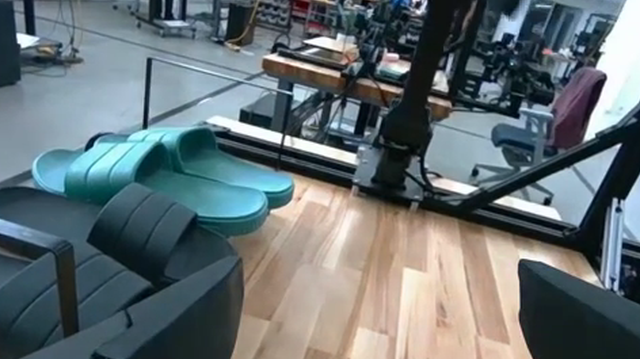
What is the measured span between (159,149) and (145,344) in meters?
0.49

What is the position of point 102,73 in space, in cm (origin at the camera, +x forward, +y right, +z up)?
(392.0, -185.5, 89.9)

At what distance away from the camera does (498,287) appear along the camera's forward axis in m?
0.58

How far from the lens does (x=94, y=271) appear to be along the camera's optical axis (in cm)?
31.9

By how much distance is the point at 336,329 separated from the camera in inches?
17.85

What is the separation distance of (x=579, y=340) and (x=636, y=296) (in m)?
0.83

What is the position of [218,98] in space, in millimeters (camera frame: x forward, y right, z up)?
(3895, -863, 696)

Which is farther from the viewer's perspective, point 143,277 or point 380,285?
point 380,285

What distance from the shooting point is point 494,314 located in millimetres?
526

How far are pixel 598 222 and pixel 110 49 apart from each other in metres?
4.89

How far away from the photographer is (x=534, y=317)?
92 mm

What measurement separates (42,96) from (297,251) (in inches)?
129.35

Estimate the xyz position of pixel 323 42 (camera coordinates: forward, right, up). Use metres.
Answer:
(2.195, 0.021, 0.669)

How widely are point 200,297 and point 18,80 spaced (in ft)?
12.94

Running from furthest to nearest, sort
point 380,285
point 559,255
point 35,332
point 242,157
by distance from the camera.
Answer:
1. point 242,157
2. point 559,255
3. point 380,285
4. point 35,332

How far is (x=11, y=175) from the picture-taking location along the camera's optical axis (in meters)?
2.21

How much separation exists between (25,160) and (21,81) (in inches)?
53.15

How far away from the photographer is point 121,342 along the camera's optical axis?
6.4 centimetres

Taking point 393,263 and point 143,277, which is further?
point 393,263

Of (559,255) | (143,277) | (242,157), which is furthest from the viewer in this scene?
(242,157)

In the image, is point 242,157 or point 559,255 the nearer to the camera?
point 559,255

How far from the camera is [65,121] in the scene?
288.3cm

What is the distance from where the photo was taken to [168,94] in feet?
12.32
